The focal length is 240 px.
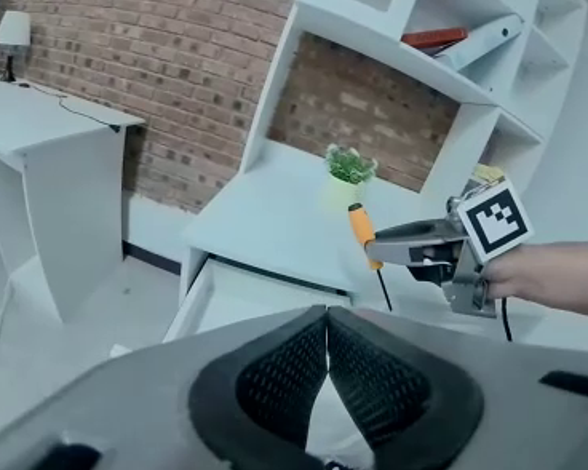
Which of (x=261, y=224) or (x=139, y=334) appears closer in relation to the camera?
(x=261, y=224)

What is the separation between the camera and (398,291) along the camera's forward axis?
46.2 cm

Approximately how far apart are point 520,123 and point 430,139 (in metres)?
0.38

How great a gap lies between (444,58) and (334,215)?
1.897ft

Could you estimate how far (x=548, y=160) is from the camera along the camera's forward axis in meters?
0.78

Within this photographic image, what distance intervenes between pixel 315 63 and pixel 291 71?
3.89 inches

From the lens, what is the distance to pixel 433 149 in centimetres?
90.9

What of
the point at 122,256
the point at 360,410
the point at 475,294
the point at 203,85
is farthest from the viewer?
the point at 122,256

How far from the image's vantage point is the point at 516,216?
0.595 ft

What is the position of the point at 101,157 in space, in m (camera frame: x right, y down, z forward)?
(-0.726, -0.254, 0.757)

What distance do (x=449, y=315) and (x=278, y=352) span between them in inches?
22.09

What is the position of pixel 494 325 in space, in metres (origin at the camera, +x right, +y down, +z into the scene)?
(0.517, 0.266, 0.513)

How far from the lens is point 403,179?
0.99m

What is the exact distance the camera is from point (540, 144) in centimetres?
58.2

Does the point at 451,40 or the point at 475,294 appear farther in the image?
the point at 451,40

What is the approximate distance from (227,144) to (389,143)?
689mm

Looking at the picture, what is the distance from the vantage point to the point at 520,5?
1.214ft

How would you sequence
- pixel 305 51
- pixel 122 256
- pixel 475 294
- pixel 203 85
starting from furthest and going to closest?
pixel 122 256 → pixel 203 85 → pixel 305 51 → pixel 475 294

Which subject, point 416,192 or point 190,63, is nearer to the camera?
point 190,63

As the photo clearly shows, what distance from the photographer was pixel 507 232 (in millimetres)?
189

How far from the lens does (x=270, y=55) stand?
0.77 m

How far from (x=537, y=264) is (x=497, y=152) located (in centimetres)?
97.2

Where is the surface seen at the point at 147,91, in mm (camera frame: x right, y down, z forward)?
(-652, -583, 856)
